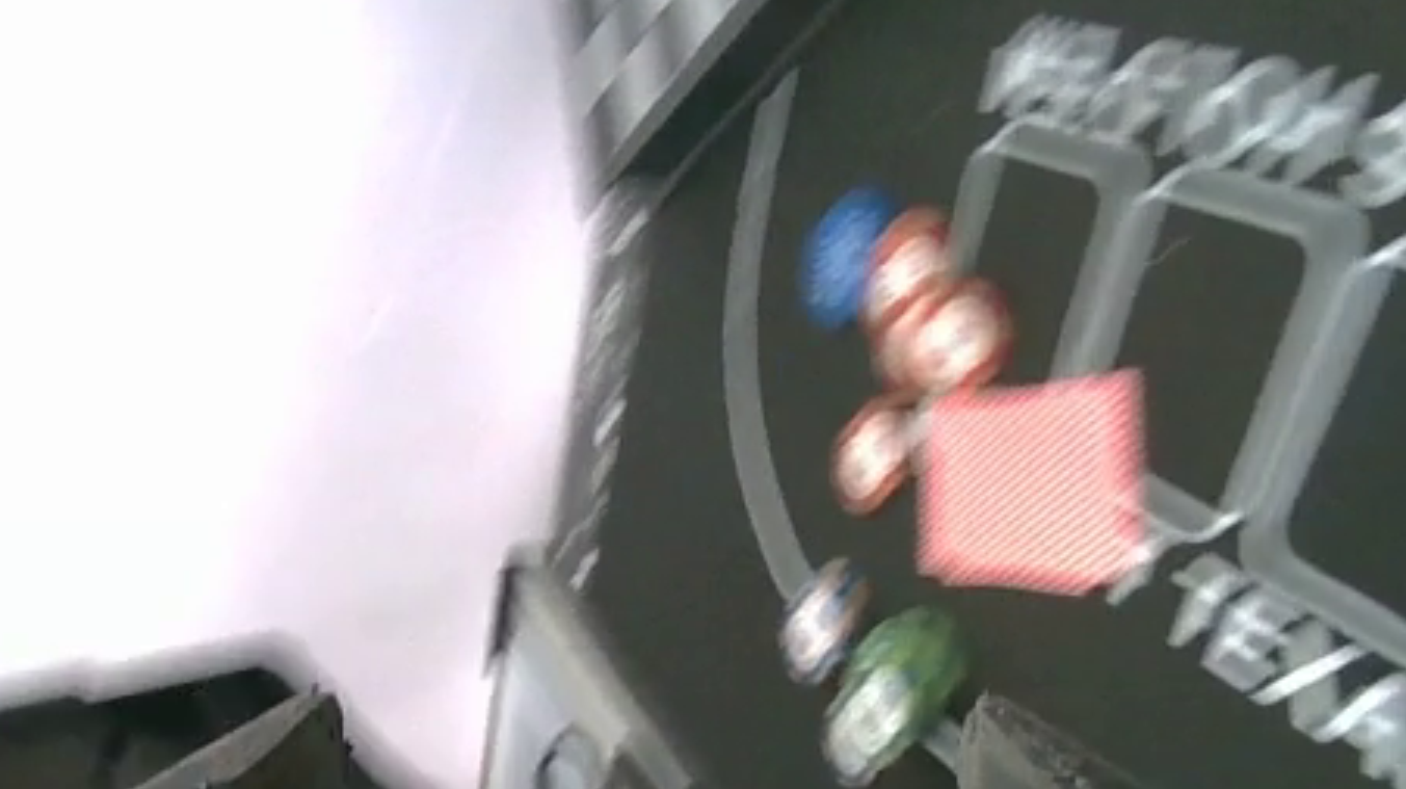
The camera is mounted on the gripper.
Operator: Does the red-backed card at pixel (1027, 469) stretch wider than 1.4 in?
Robot: Yes
